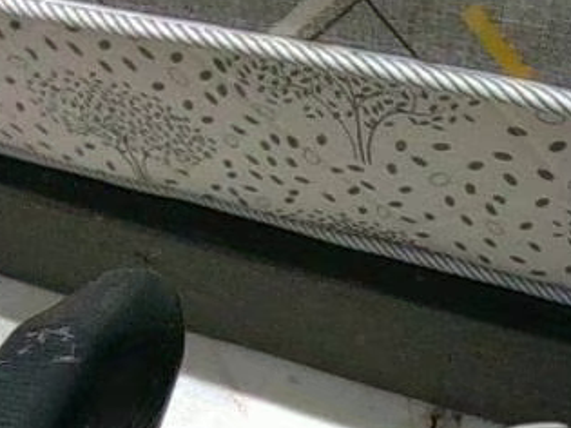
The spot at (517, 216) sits 33.4 cm from the camera.
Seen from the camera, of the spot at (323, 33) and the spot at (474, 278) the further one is the spot at (474, 278).
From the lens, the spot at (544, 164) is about 29.8 cm away.
